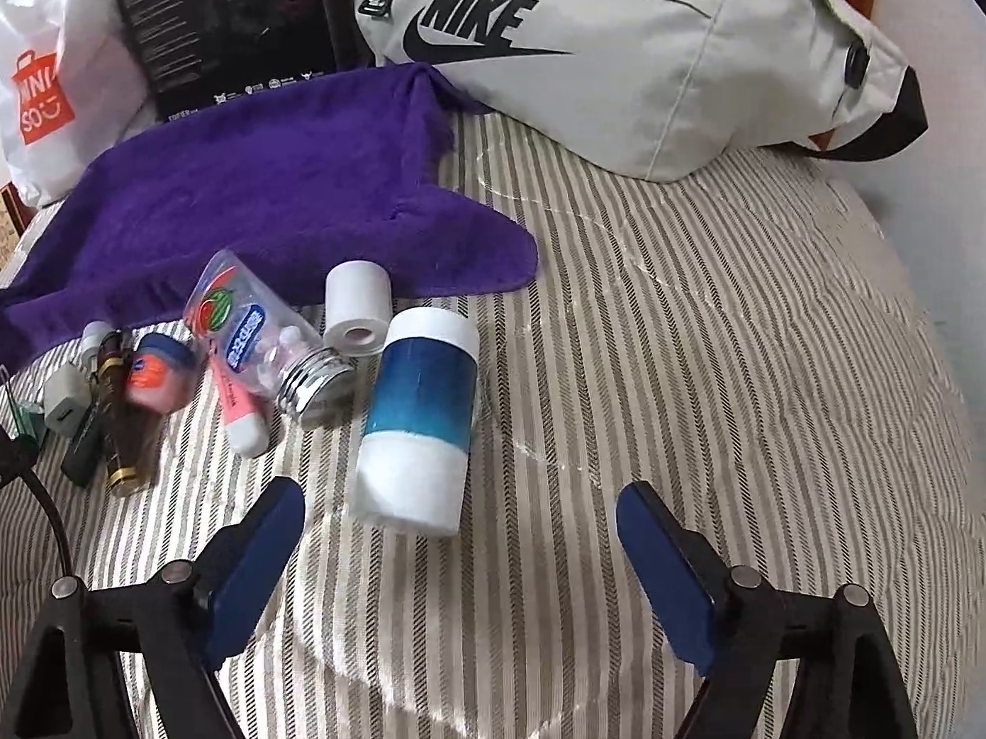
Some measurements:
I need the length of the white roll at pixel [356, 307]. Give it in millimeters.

Around 41 mm long.

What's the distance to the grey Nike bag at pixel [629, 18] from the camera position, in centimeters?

I'd say 15.9 cm.

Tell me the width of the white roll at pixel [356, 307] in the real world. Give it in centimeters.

Just about 2.7 cm.

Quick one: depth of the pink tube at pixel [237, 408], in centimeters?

The depth is 16.3 cm.

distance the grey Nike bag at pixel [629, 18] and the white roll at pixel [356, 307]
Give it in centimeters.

I'd say 20.1 cm.

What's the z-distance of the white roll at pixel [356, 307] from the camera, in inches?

I'd estimate 6.6 in.

